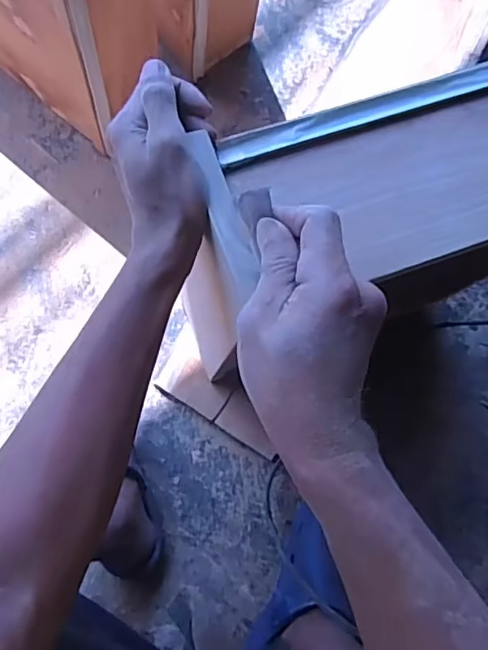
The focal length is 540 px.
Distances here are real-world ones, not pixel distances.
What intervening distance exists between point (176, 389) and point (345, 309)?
0.50m

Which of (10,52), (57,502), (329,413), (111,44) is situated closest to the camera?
(329,413)

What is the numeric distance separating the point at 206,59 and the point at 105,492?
2.301ft

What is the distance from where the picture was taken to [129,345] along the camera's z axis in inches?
14.04

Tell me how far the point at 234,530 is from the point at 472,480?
1.081 ft

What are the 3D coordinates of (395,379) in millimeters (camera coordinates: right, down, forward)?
(207, 74, 808)

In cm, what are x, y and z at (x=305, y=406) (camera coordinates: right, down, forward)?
(2.9, 4.1, 28.9)

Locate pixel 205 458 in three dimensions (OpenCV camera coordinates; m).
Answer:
(-0.058, 0.180, 0.754)

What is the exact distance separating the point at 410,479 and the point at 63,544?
57.3 cm

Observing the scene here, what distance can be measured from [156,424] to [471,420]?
43.5cm

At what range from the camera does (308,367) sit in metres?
0.28

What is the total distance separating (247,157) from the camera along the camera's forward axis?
385mm

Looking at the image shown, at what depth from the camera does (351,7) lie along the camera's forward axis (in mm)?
910

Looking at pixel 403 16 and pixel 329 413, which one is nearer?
pixel 329 413

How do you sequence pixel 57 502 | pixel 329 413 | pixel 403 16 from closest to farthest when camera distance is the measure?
pixel 329 413, pixel 57 502, pixel 403 16

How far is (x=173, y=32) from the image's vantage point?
76.4 cm

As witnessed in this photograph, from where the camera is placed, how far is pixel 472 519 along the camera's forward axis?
0.78 metres

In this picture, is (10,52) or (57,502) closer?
(57,502)

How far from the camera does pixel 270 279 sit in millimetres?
315

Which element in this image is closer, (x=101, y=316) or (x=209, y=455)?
(x=101, y=316)

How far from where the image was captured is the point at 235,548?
736 mm

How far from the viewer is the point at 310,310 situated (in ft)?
0.93

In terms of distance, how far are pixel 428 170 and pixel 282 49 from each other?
0.59 metres
